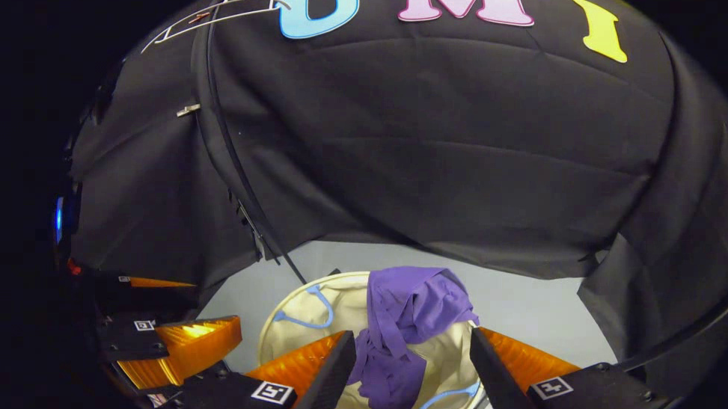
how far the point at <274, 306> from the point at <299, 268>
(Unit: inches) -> About 9.3 inches
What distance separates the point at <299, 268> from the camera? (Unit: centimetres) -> About 106.2 centimetres
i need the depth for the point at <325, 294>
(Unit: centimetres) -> About 44.3 centimetres
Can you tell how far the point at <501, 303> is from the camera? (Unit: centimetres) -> About 68.3 centimetres
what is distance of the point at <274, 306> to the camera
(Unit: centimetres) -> About 91.6 centimetres
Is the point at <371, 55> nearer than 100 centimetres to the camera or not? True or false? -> True
